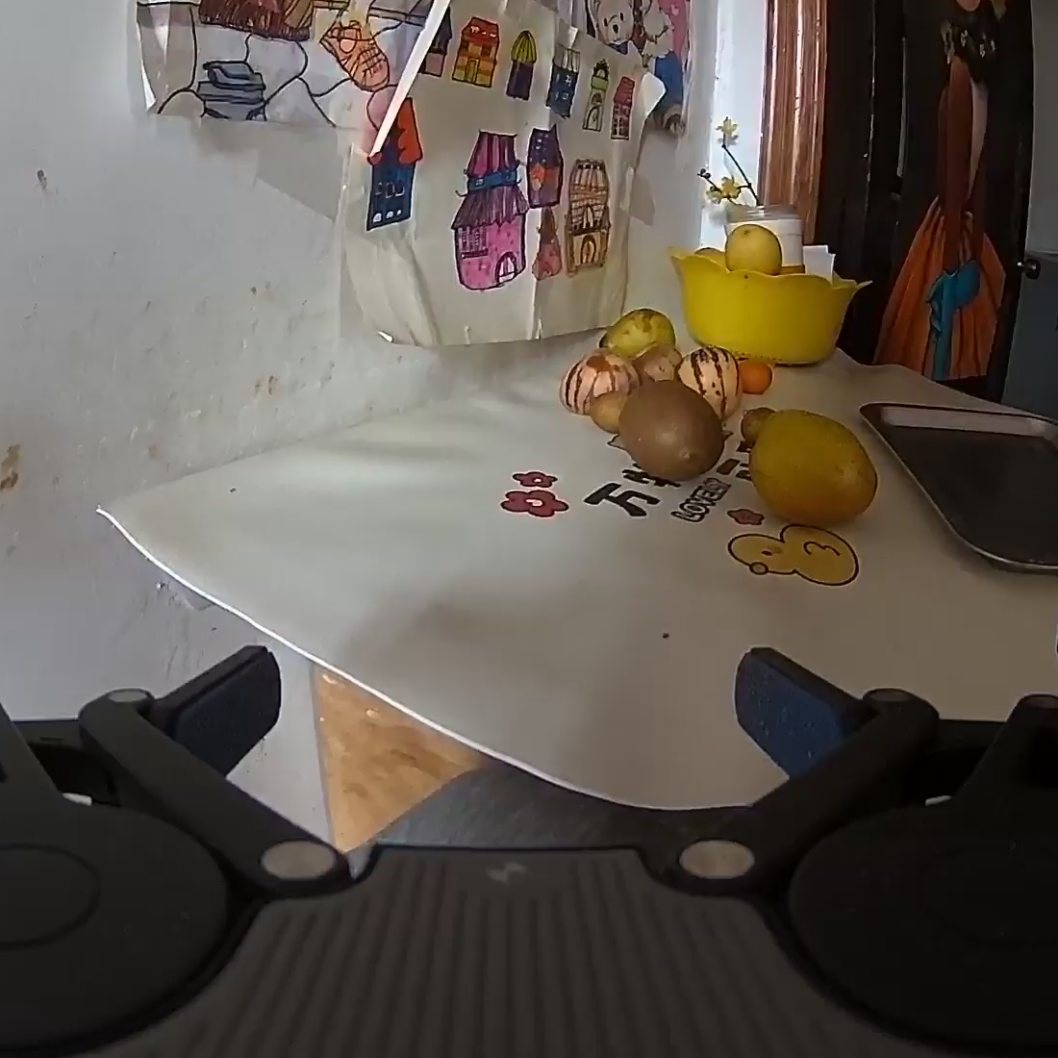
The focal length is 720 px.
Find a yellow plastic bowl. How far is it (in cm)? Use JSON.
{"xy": [781, 318], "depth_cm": 64.5}
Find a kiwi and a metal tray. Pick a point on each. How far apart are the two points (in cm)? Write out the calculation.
Kiwi: pixel (674, 436), depth ≈ 36.1 cm
Metal tray: pixel (1021, 492), depth ≈ 39.3 cm
Difference in the image plane ≈ 26.4 cm
Depth difference = 39.3 - 36.1 = 3.2 cm
Straight-line distance = √(difference in the image plane² + depth difference²) = √(26.4² + 3.2²) = 26.6 cm
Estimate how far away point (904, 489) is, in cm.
39.4
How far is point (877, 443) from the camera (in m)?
0.473
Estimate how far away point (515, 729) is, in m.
0.192
